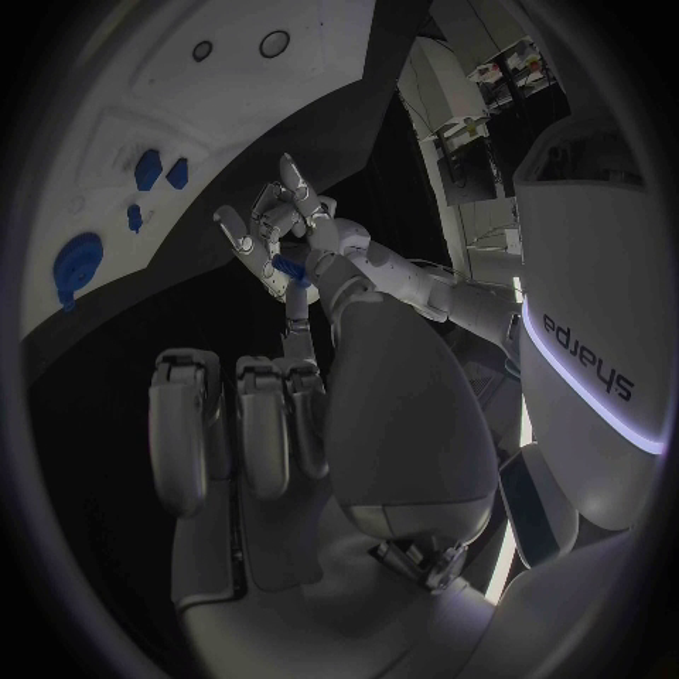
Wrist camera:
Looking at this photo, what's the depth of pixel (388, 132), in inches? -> 40.0
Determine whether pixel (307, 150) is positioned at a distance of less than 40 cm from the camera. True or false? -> true
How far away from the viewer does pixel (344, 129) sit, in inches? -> 9.7
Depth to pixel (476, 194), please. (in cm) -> 99.0
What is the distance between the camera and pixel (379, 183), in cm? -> 117.1
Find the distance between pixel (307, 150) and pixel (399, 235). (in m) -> 1.174
